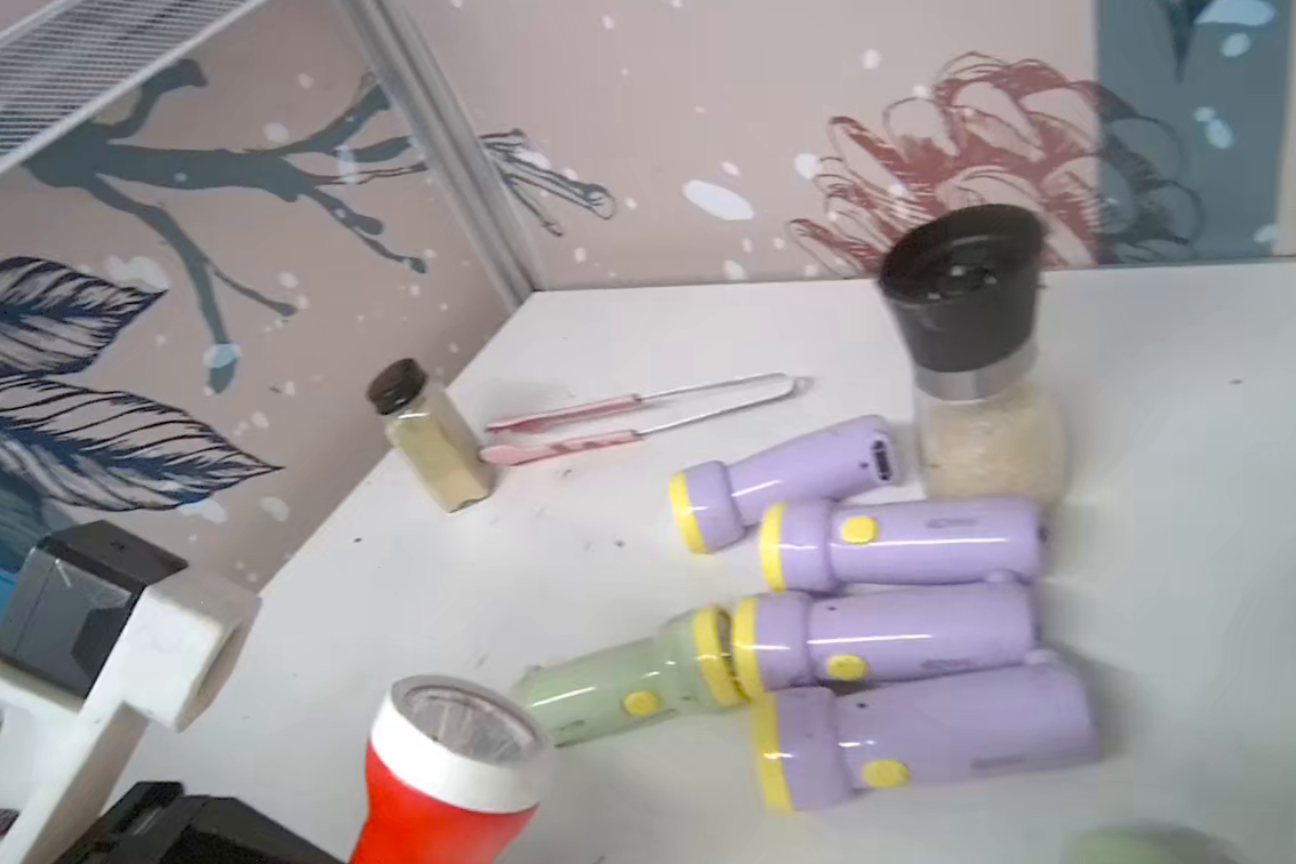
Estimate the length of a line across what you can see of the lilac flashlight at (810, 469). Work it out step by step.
True size ≈ 11.8 cm
Endpoints: (676, 518), (892, 440)
Apparent size = √((892 - 676)² + (518 - 440)²) = 230 px
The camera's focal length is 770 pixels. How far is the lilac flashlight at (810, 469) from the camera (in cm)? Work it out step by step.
Depth = focal length · true size / apparent size = 770 · 11.8 / 230 = 39.5 cm
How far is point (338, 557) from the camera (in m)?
0.633
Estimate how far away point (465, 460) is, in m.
0.569
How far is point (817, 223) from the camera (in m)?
0.599
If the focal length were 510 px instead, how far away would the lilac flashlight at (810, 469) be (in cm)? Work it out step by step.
Depth = focal length · true size / apparent size = 510 · 11.8 / 230 = 26.2 cm
